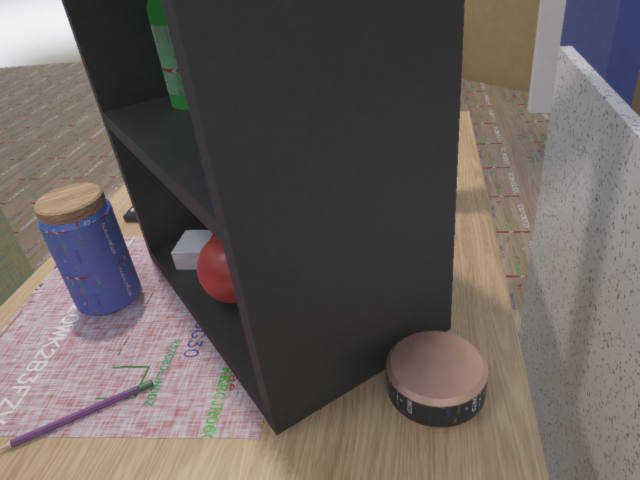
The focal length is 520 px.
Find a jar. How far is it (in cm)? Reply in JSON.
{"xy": [88, 248], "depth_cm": 54.5}
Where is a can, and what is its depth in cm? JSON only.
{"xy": [437, 379], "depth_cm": 42.5}
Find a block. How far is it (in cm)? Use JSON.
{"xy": [190, 248], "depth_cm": 61.7}
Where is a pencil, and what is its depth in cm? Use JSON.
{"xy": [77, 415], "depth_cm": 47.1}
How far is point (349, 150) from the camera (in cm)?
35.3
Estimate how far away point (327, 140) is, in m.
0.34
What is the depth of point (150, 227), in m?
0.65
